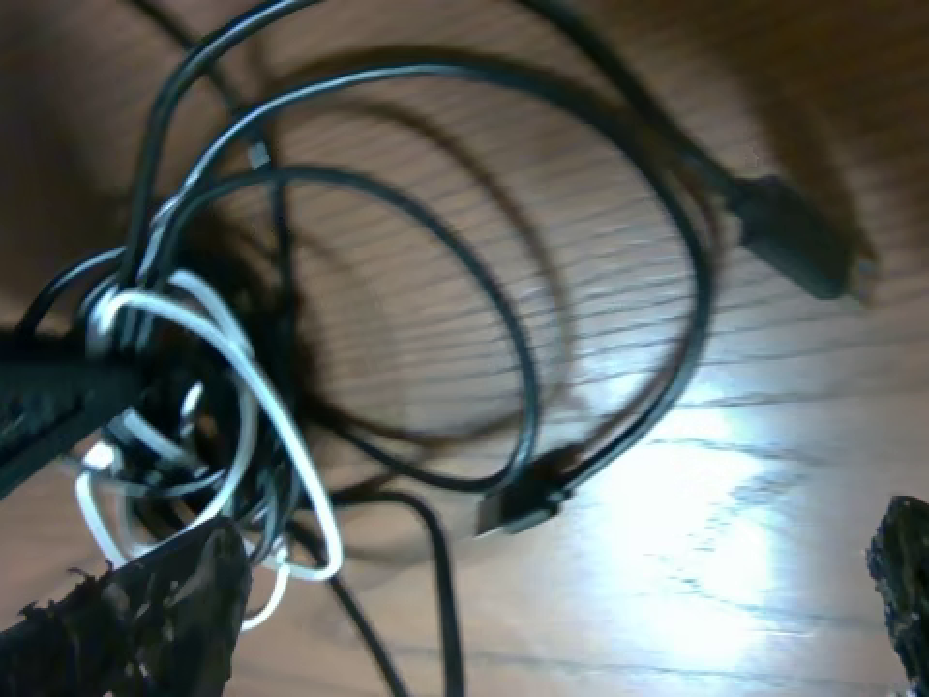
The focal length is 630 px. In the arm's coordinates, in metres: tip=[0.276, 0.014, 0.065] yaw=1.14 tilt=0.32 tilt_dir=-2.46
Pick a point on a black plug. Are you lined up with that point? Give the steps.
Black plug: at (792, 239)
Where the gripper would land: (629, 397)
Gap right in the picture ≈ 0.035 m
Gap up in the picture ≈ 0.043 m
Picture right, in the arm's axes = (cos(yaw), sin(yaw)) = (cos(1.14), sin(1.14)) = (0.418, 0.909)
Picture up, in the arm's axes = (-sin(yaw), cos(yaw)) = (-0.909, 0.418)
Move = gap right * picture right + gap up * picture up = 0.035 * (0.418, 0.909) + 0.043 * (-0.909, 0.418) = (-0.024, 0.050) m
Goal = tip + move = (0.276, 0.014) + (-0.024, 0.050) = (0.252, 0.064) m
Length of the move = sqrt((-0.024)^2 + 0.050^2) = 0.055 m
Lined up (within 0.02 m)? 0.055 >= 0.02, so no
